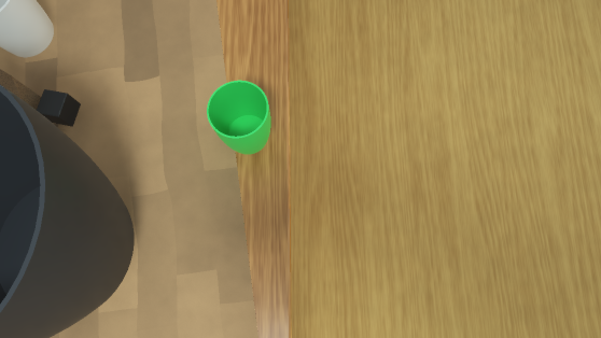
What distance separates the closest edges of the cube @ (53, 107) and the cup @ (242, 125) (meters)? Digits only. 0.188
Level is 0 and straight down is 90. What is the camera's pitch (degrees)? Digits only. 73
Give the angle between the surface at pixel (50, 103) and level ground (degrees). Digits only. 0
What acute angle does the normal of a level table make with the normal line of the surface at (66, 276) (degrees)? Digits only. 86
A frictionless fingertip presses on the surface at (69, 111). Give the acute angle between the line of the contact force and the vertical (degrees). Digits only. 90
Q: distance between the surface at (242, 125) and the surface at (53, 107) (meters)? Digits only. 0.224
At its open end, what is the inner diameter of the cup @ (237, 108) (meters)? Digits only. 0.059
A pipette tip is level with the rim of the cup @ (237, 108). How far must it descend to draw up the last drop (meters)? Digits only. 0.067
